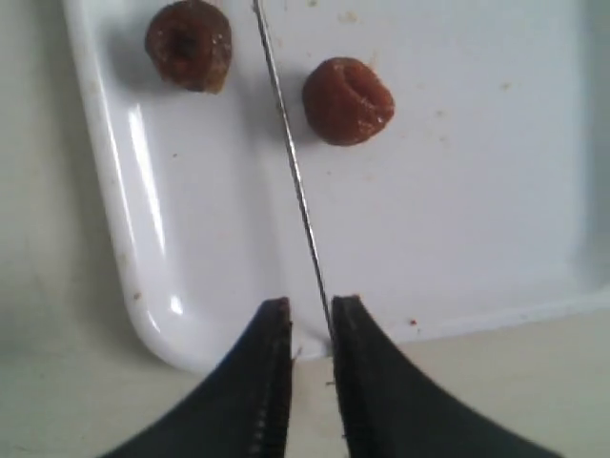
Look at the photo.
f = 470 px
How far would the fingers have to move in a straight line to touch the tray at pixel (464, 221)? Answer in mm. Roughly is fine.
86
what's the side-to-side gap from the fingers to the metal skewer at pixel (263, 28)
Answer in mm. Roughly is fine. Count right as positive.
-15
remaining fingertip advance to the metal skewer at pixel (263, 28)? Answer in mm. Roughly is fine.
68
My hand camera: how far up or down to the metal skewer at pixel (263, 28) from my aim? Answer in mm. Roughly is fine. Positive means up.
+73
